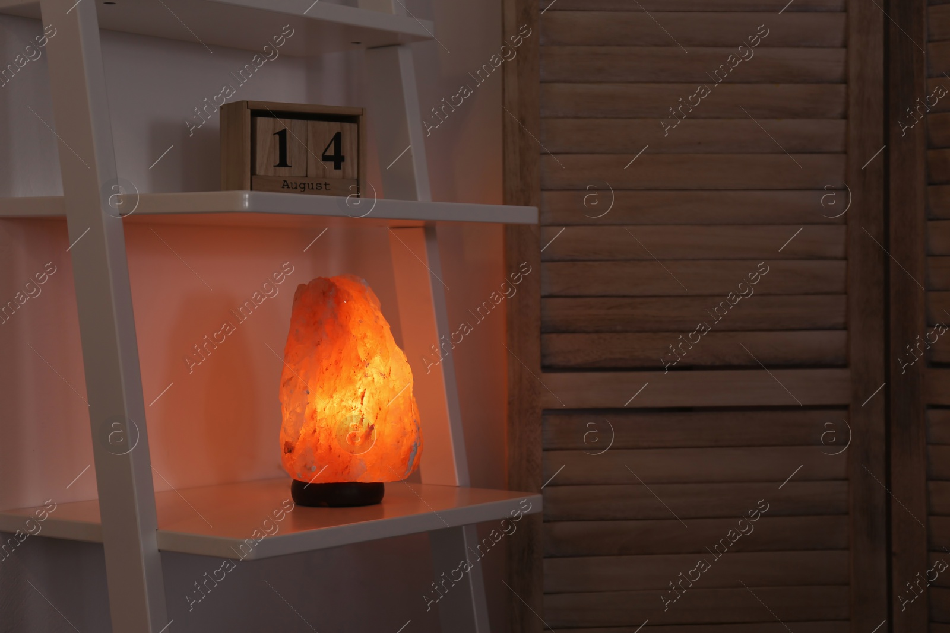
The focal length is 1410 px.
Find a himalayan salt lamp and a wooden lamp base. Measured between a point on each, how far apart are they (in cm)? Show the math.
Himalayan salt lamp: pixel (345, 397), depth: about 143.3 cm
Wooden lamp base: pixel (337, 493), depth: about 143.7 cm
Gap across the image: about 9.9 cm
Depth gap = 143.7 - 143.3 = 0.4 cm
Straight-line distance = sqrt(gap across the image^2 + depth gap^2) = sqrt(9.9^2 + 0.4^2) = 9.9 cm
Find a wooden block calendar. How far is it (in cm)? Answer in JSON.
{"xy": [293, 148], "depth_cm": 143.9}
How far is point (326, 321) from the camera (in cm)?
145.1
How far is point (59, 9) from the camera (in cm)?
130.6
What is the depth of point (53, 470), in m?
1.440
